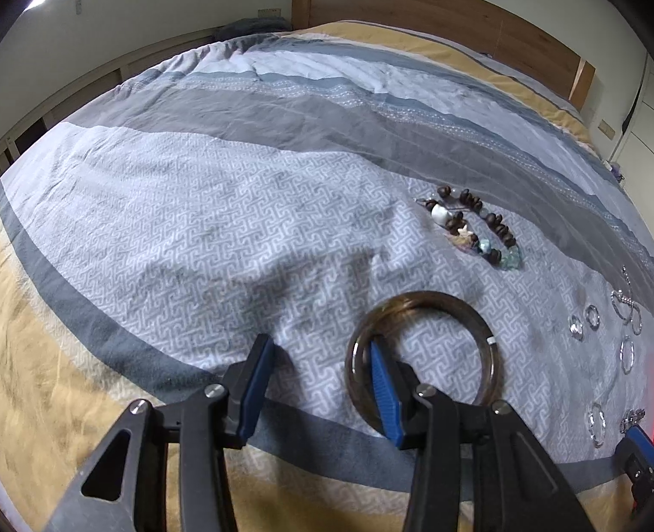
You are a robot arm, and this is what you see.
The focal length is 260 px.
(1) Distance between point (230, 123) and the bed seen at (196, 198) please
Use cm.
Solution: 13 cm.
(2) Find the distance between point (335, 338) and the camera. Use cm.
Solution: 11 cm.
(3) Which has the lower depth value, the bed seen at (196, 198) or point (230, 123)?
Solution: The bed seen at (196, 198).
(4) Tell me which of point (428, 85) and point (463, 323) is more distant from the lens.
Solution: Point (428, 85).
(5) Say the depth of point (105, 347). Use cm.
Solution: 10 cm.
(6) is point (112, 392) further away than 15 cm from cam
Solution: Nope.
